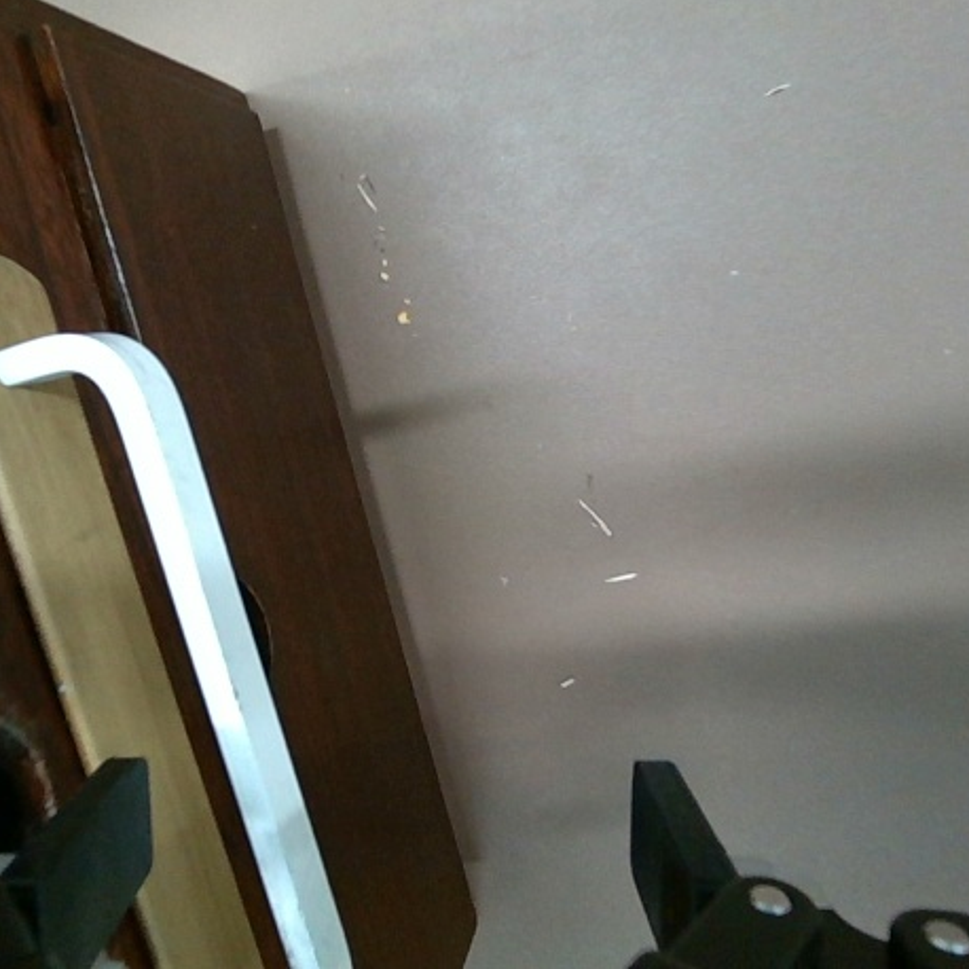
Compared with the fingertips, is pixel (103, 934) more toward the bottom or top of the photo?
bottom
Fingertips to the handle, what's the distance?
58 millimetres
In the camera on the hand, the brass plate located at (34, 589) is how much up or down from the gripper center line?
up: 40 millimetres
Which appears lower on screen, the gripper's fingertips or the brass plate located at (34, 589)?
the gripper's fingertips
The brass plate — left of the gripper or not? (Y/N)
Y
